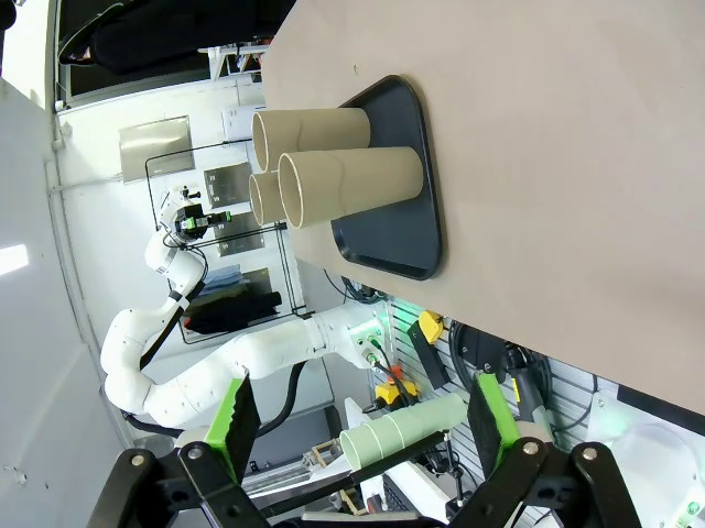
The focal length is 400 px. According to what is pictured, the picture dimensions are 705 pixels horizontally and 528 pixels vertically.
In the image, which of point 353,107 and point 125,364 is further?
point 125,364

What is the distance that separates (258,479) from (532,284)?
16.420 ft

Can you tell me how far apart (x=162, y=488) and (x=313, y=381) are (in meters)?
4.53

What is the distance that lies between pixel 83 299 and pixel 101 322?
317mm

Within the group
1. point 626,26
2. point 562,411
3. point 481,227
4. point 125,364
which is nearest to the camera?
point 626,26

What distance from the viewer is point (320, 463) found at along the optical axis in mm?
3124

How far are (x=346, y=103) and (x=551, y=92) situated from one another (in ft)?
1.14

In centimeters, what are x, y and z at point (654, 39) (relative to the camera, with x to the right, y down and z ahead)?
(19.4, -15.5, 17.5)

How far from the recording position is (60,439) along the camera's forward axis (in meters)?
2.18

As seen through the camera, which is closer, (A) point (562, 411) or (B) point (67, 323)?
(A) point (562, 411)

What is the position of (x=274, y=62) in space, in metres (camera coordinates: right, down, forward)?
(-0.212, -0.537, 0.897)

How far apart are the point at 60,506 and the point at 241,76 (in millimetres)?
4292

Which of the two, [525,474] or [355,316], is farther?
[355,316]

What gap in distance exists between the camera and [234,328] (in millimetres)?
4031

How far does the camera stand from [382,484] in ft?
3.74

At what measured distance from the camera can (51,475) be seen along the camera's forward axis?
182.7 centimetres

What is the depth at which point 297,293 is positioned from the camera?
4.37 m

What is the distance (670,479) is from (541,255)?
0.31 meters

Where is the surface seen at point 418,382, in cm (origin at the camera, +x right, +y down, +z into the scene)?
(14.3, 26.0, 94.0)

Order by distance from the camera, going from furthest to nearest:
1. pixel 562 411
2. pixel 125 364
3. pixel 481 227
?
1. pixel 125 364
2. pixel 562 411
3. pixel 481 227

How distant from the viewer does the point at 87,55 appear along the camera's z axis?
172.9cm

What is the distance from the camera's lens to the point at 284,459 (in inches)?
188.57

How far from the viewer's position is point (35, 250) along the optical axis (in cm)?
256.7
